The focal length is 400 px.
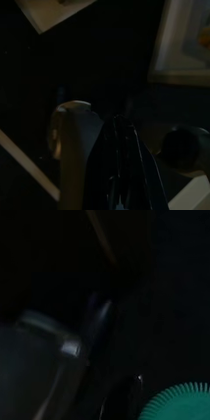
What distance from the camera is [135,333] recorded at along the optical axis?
2.133ft

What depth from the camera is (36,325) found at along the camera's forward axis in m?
0.313

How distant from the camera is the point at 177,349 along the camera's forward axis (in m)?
0.637

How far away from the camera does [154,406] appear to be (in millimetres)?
84

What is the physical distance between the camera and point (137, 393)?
94 mm

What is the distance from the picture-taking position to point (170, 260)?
25.50 inches

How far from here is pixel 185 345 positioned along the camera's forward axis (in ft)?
2.087

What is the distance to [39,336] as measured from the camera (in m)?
0.296

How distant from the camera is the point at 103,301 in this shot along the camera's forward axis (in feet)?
2.152
